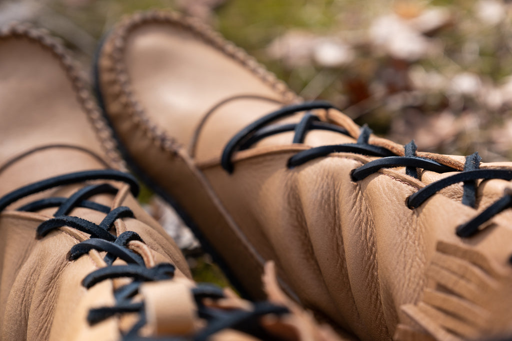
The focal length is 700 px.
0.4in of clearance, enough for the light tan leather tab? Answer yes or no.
no
